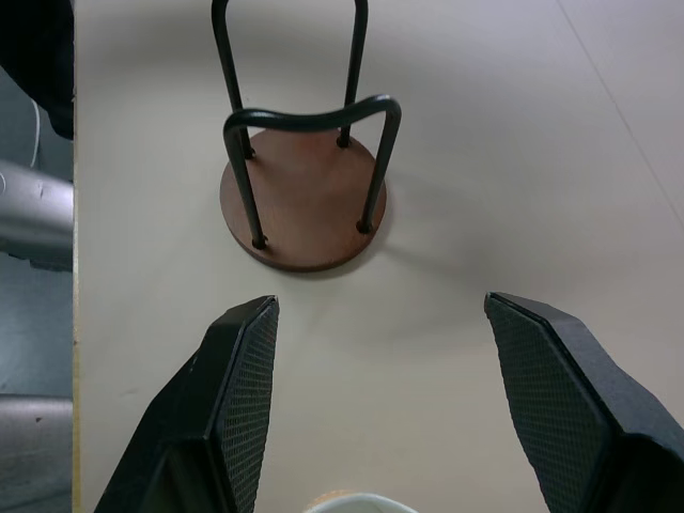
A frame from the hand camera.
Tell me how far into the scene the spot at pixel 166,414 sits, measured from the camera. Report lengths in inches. Somewhere near 2.5 in.
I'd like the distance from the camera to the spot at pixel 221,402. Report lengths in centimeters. Around 6.4 cm.
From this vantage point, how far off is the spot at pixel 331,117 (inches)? The camera is 5.7 in from the spot at pixel 331,117.
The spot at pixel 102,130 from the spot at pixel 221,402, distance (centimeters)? That's roughly 27.7 cm.
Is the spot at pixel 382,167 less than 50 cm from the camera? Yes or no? Yes
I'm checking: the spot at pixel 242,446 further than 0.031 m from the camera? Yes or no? Yes
